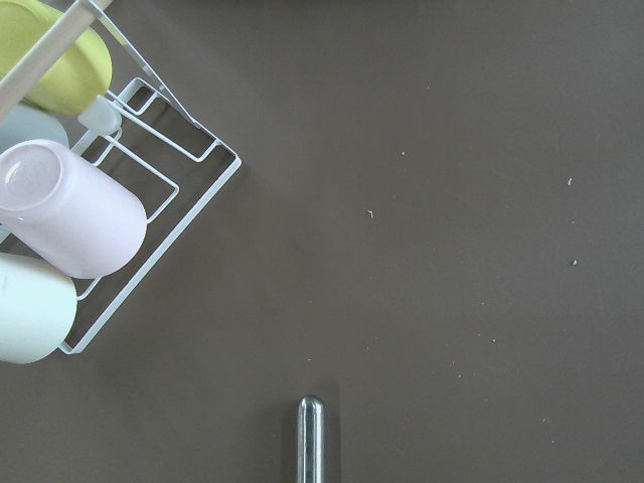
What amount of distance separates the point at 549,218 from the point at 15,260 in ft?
1.353

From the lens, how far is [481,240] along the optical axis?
0.406 m

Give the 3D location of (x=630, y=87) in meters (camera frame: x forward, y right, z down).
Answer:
(0.421, 0.279, -0.142)

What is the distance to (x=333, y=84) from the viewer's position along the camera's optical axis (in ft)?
1.446

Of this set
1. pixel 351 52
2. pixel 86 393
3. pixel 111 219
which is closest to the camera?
pixel 111 219

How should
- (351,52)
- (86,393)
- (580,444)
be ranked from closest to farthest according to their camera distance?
1. (580,444)
2. (86,393)
3. (351,52)

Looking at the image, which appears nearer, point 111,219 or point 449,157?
point 111,219

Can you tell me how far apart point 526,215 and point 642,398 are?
0.174 meters

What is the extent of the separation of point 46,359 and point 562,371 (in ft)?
1.452

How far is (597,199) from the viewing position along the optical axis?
40.6cm

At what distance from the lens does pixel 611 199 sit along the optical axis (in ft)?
1.330

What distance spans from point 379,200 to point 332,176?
0.048 metres

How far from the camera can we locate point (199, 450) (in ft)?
1.286

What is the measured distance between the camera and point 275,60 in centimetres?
44.9

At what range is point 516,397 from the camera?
0.383 m

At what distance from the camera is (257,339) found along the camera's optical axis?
405 mm

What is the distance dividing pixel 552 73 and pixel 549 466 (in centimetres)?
34.0

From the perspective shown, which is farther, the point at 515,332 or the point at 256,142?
the point at 256,142

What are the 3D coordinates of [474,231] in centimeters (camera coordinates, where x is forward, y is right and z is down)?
(40.8, 13.2, -1.1)

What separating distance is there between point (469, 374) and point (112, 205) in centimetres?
30.3

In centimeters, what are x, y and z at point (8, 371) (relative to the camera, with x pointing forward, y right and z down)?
(41.3, -27.8, 11.3)

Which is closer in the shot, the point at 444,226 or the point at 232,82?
the point at 444,226

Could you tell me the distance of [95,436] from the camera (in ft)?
1.309
